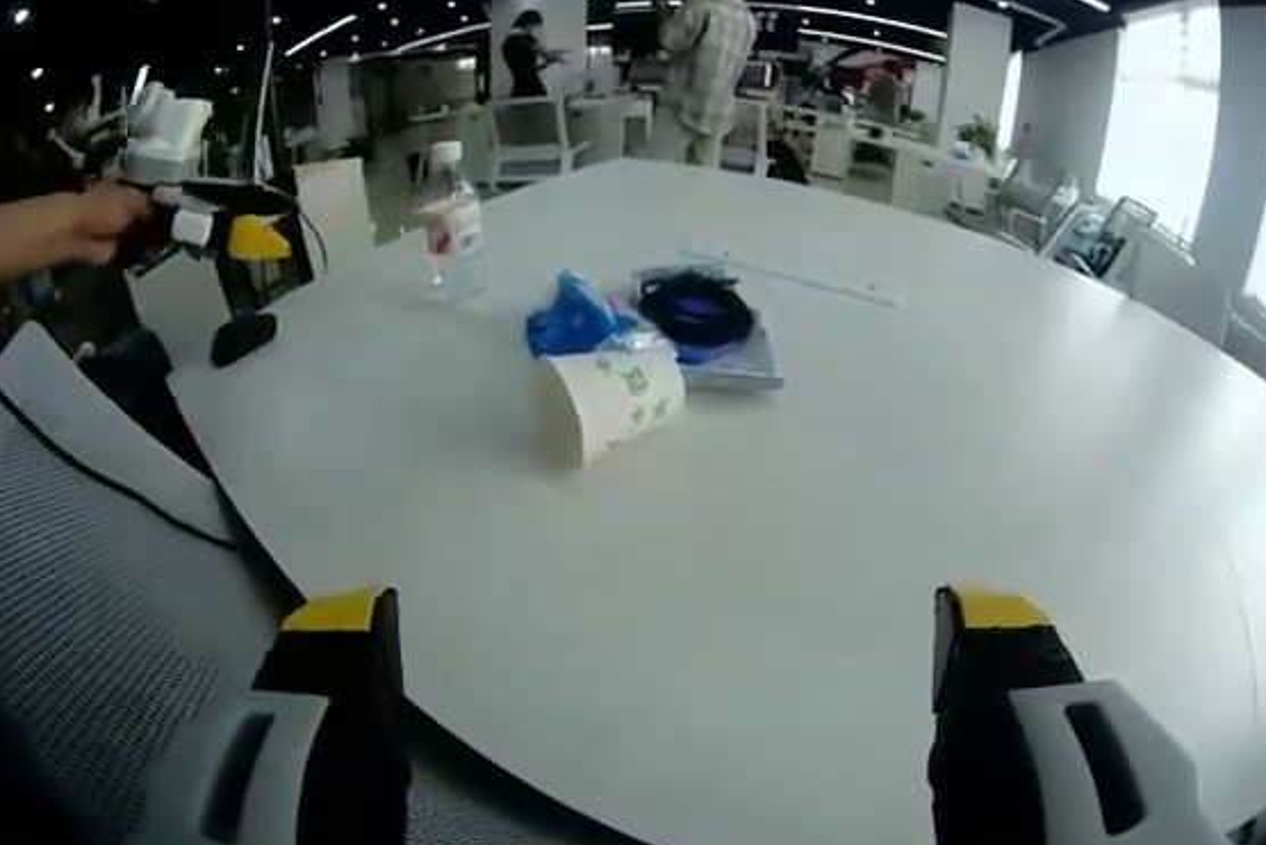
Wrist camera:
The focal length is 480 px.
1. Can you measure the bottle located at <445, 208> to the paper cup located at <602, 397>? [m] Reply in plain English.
Around 0.284m, point to point.
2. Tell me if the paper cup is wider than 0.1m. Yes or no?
No.
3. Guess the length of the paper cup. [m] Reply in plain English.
0.094m.
